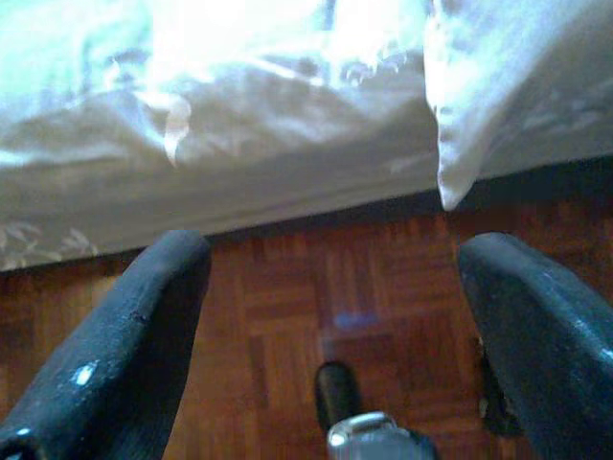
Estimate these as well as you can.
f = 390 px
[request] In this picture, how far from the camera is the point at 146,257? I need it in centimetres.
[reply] That's 8.0 centimetres.
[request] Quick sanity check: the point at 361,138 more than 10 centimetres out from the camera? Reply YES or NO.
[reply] YES
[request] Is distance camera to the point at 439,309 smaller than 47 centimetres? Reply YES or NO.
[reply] NO
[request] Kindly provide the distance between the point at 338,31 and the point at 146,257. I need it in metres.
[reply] Best guess: 0.245 metres.
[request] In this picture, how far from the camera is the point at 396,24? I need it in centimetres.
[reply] The camera is 26.7 centimetres from the point at 396,24.
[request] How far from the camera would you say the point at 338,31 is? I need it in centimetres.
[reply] Its depth is about 26.9 centimetres.
